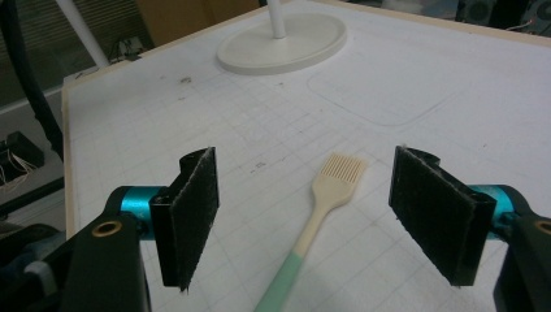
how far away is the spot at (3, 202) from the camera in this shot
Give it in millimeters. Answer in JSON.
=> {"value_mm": 1336}
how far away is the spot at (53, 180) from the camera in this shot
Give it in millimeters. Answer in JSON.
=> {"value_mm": 1386}
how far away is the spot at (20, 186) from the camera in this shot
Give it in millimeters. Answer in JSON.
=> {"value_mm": 1407}
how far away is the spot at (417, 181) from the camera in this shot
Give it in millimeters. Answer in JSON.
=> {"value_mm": 87}
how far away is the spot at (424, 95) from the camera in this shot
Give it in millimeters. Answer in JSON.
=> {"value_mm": 288}
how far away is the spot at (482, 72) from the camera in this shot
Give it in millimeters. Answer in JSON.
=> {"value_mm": 299}
